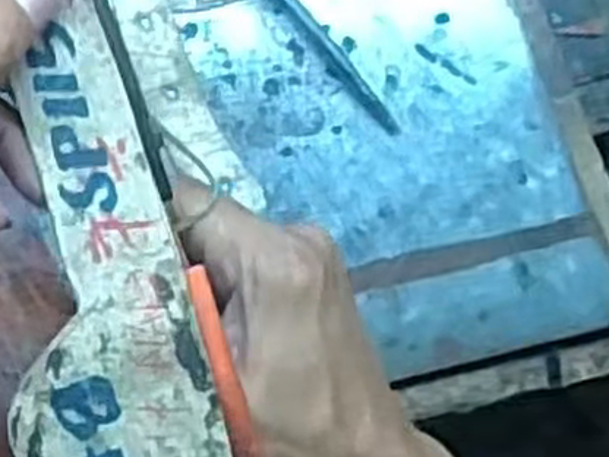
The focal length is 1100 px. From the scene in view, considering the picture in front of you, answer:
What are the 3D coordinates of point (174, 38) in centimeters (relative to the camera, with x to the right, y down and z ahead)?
(-6.2, -9.1, 52.4)

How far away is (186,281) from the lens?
29.5 centimetres

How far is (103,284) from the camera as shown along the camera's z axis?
291 millimetres

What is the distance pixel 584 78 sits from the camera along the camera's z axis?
0.621m

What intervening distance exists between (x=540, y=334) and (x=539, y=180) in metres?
0.073

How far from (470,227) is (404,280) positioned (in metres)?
0.041

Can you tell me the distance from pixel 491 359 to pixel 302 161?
0.406 ft

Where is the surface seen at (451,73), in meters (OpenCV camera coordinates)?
(0.069, -0.076, 0.562)

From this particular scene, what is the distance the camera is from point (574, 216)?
1.853 ft

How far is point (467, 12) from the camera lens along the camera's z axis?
1.875ft

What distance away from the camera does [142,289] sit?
29.2 centimetres

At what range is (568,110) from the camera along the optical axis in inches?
22.72

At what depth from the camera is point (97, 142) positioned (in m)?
0.294

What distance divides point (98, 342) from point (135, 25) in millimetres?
265

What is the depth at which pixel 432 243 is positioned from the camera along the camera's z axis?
54.1 centimetres

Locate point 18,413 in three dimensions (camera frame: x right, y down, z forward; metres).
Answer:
(-0.074, 0.049, 0.283)
